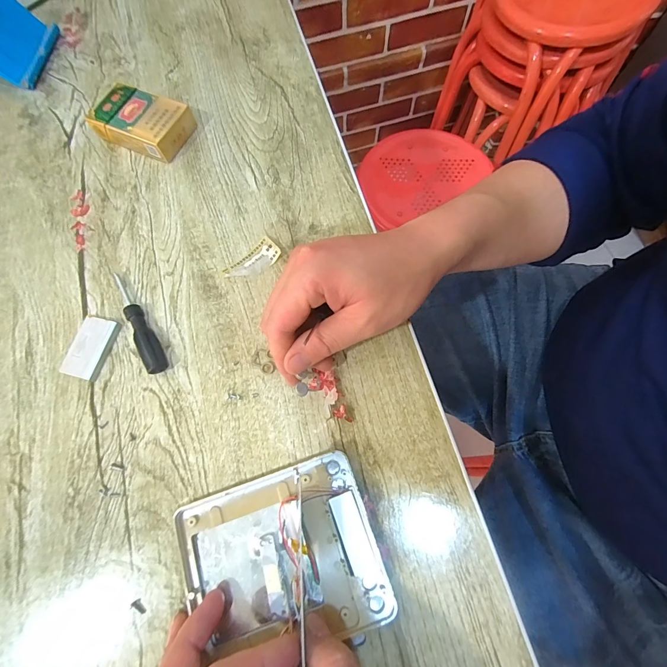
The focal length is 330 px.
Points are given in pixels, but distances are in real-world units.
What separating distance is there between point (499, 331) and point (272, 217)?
0.280 m

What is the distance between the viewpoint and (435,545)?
8.75 inches

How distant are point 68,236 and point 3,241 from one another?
6.3 centimetres

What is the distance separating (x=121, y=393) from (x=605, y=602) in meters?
0.481

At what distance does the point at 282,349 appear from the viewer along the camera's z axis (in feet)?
0.720

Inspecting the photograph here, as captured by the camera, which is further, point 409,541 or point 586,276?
point 586,276

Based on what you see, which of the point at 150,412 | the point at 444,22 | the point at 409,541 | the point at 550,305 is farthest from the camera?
the point at 444,22

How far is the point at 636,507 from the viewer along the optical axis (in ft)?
0.848

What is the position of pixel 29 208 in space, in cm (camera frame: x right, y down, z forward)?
(-29.7, -12.2, 32.2)

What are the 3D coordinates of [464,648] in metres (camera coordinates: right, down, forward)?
(0.081, 0.195, 0.204)

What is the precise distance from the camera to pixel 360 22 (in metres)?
0.786

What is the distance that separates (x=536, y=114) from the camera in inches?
27.53

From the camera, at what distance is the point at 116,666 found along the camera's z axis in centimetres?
21.1

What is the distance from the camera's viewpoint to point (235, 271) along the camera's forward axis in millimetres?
283

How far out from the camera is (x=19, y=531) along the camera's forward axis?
23.6 cm

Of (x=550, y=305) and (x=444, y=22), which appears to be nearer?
(x=550, y=305)

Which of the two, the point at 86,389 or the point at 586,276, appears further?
the point at 586,276

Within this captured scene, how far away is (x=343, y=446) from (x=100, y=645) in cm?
19.9

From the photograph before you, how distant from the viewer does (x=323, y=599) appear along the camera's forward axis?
213 mm

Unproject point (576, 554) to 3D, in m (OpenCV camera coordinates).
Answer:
(0.239, 0.217, 0.324)

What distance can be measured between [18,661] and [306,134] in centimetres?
46.4

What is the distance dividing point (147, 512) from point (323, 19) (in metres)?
1.002

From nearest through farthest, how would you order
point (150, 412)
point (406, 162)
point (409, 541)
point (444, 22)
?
point (409, 541), point (150, 412), point (406, 162), point (444, 22)
